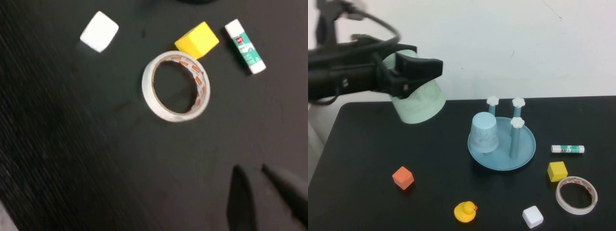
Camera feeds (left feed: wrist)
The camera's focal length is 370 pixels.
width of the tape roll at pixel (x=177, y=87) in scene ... 0.095 m
